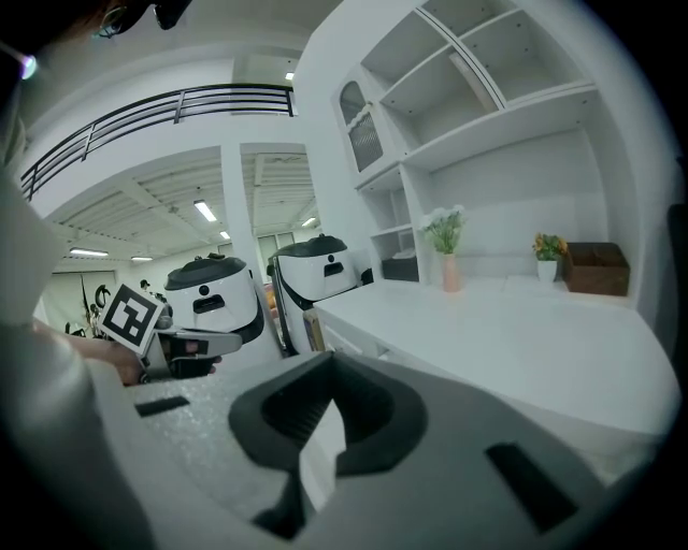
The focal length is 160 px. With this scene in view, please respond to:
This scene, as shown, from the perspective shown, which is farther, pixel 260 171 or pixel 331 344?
pixel 260 171

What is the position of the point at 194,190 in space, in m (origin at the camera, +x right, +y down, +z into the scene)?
(-2.431, -1.421, 2.058)

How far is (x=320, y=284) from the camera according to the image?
3.448 ft

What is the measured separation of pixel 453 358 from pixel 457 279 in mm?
354

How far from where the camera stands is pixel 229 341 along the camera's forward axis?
0.21 m

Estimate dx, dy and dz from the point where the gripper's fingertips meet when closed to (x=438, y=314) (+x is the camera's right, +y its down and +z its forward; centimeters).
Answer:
(27.4, 5.4, 27.1)

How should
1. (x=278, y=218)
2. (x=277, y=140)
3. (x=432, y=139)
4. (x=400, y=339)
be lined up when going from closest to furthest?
(x=400, y=339)
(x=432, y=139)
(x=277, y=140)
(x=278, y=218)

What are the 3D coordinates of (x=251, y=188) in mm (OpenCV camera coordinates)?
(-1665, -1667, 2752)

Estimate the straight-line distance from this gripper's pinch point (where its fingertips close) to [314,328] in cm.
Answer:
66.4

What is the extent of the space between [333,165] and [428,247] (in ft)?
3.92

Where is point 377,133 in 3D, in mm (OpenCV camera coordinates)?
(179, -598, 555)

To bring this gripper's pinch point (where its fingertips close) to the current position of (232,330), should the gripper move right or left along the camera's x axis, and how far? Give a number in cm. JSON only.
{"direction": "left", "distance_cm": 55.5}

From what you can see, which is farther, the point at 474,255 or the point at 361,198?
the point at 361,198

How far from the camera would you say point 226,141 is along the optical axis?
1231 millimetres

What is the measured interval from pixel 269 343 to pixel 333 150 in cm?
162.3

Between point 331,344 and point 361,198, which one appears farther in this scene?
point 361,198

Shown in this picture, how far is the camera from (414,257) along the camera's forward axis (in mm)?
681

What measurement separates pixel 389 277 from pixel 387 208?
0.40m

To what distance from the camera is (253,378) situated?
2.67 inches

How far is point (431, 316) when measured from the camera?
1.234 feet

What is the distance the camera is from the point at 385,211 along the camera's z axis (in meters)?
0.86

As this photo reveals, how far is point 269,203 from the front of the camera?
150.84 inches

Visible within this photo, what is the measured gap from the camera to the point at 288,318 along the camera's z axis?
1.17 m

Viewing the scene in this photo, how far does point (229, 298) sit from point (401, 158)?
1.04 metres

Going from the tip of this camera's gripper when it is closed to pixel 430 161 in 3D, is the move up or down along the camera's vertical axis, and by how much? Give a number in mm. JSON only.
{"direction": "up", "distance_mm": 512}

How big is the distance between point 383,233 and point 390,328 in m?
0.48

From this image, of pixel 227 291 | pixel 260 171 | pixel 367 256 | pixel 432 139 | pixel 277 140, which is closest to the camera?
pixel 432 139
